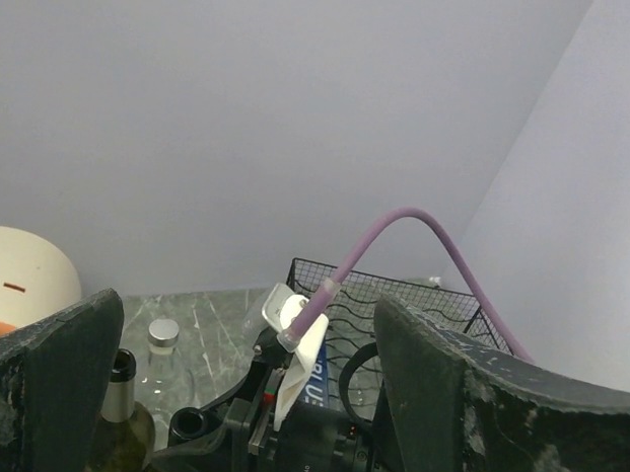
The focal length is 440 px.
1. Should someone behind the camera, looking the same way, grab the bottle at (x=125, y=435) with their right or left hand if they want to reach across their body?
right
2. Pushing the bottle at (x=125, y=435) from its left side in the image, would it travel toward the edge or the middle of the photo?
the middle
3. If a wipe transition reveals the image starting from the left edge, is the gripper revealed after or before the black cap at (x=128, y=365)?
after
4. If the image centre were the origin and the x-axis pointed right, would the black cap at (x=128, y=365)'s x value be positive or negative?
negative
